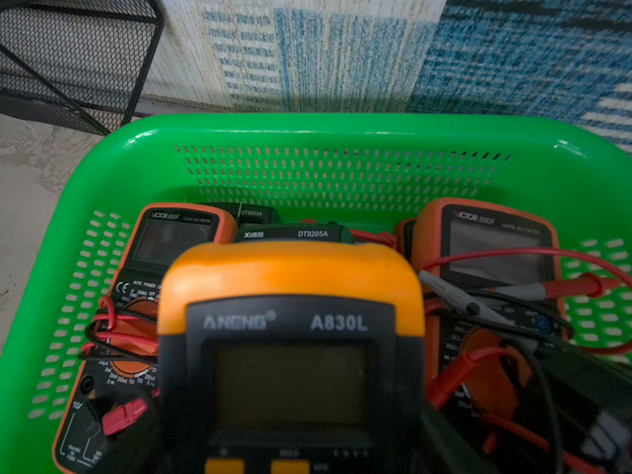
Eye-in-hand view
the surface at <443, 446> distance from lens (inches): 2.6
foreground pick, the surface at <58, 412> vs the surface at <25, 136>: surface at <58, 412>
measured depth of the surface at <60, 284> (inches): 6.3
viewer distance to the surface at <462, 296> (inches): 5.7
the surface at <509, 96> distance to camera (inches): 9.9
